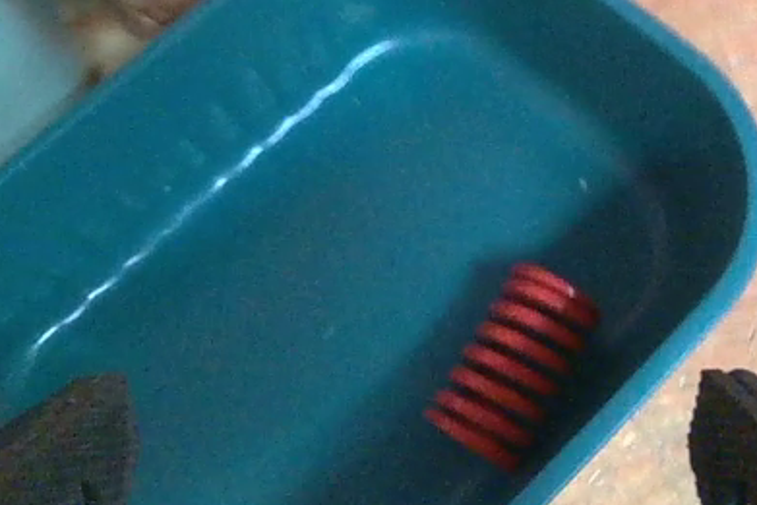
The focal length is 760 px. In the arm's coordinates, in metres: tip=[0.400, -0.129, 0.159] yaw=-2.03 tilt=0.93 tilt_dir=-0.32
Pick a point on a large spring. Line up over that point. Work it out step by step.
Large spring: pixel (517, 362)
Where the gripper would land: (494, 466)
Gap right in the picture ≈ 0.008 m
Gap up in the picture ≈ 0.027 m
Picture right, in the arm's axes = (cos(yaw), sin(yaw)) = (cos(-2.03), sin(-2.03)) = (-0.443, -0.896)
Picture up, in the arm's axes = (-sin(yaw), cos(yaw)) = (0.896, -0.443)
Move = gap right · picture right + gap up · picture up = 0.008 · (-0.443, -0.896) + 0.027 · (0.896, -0.443) = (0.021, -0.019) m
Goal = tip + move = (0.400, -0.129) + (0.021, -0.019) = (0.421, -0.148) m
Length of the move = √(0.021² + (-0.019)²) = 0.028 m
Lined up already (within 0.02 m)? 0.028 ≥ 0.02, so no
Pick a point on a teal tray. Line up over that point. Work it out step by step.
Teal tray: pixel (277, 223)
Where the gripper would land: (494, 466)
Gap right in the picture ≈ -0.073 m
Gap up in the picture ≈ 0.080 m
Picture right, in the arm's axes = (cos(yaw), sin(yaw)) = (cos(-2.03), sin(-2.03)) = (-0.443, -0.896)
Picture up, in the arm's axes = (-sin(yaw), cos(yaw)) = (0.896, -0.443)
Move = gap right · picture right + gap up · picture up = -0.073 · (-0.443, -0.896) + 0.080 · (0.896, -0.443) = (0.104, 0.030) m
Goal = tip + move = (0.400, -0.129) + (0.104, 0.030) = (0.504, -0.099) m
Length of the move = √(0.104² + 0.030²) = 0.108 m
Lined up already (within 0.02 m)? 0.108 ≥ 0.02, so no
